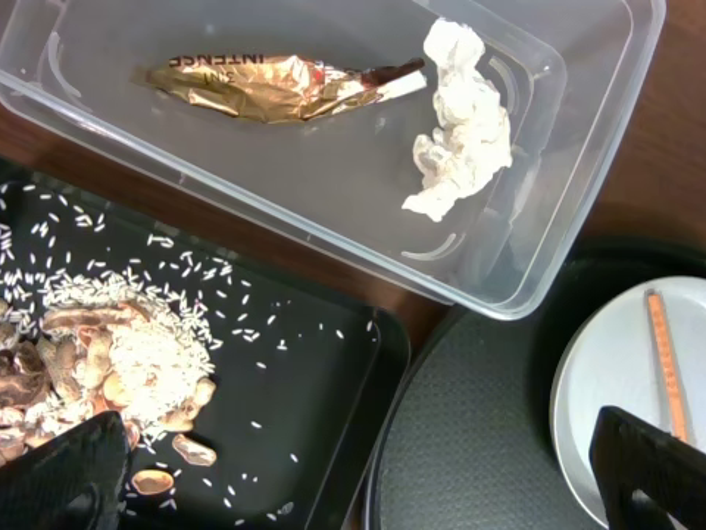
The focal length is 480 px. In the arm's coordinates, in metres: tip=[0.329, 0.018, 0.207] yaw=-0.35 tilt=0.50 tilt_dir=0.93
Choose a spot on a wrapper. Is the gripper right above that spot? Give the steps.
Wrapper: at (262, 86)
Where the gripper would land: (310, 323)
Error right in the picture ≈ -0.031 m
Error up in the picture ≈ 0.141 m
Picture right, in the arm's axes = (cos(yaw), sin(yaw)) = (cos(-0.35), sin(-0.35)) = (0.939, -0.343)
Picture up, in the arm's axes = (-sin(yaw), cos(yaw)) = (0.343, 0.939)
Move = error right × picture right + error up × picture up = -0.031 × (0.939, -0.343) + 0.141 × (0.343, 0.939) = (0.019, 0.143) m
New position = tip + move = (0.329, 0.018) + (0.019, 0.143) = (0.348, 0.161) m
Length of the move = √(0.019² + 0.143²) = 0.144 m
Lined up (within 0.02 m)? 0.144 ≥ 0.02, so no
